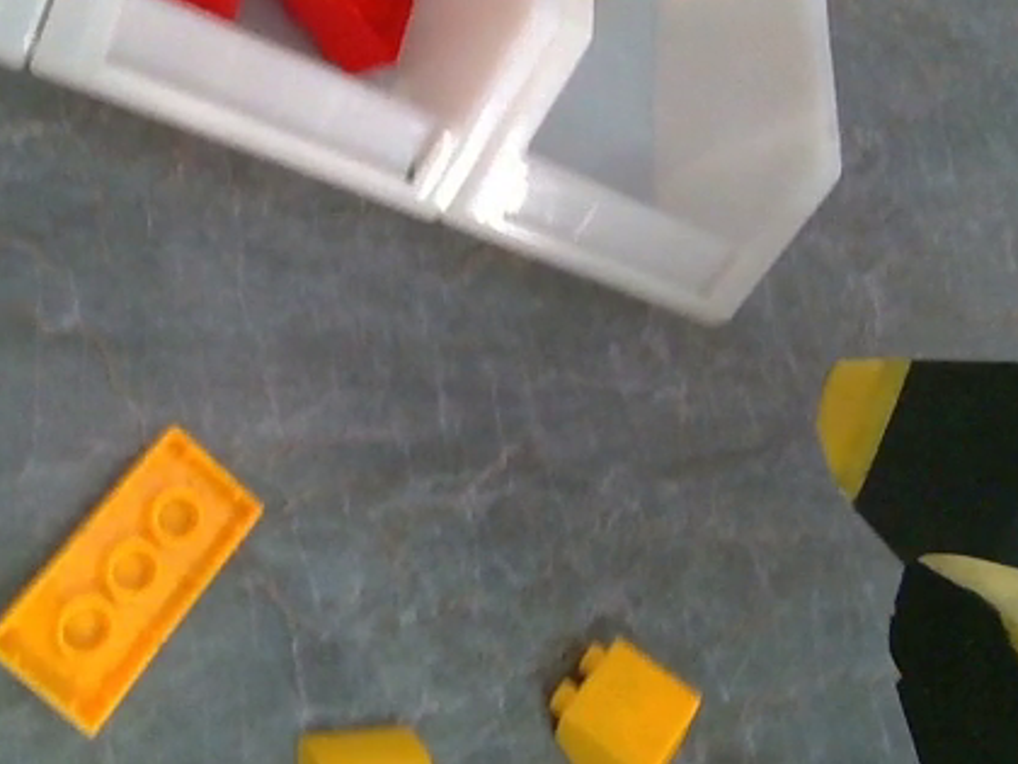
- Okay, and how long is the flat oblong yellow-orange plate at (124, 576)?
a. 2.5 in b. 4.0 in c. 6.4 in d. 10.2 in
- a. 2.5 in
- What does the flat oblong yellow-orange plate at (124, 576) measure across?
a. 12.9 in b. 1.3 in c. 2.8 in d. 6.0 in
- b. 1.3 in
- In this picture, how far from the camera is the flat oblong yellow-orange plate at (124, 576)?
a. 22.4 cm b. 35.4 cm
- a. 22.4 cm
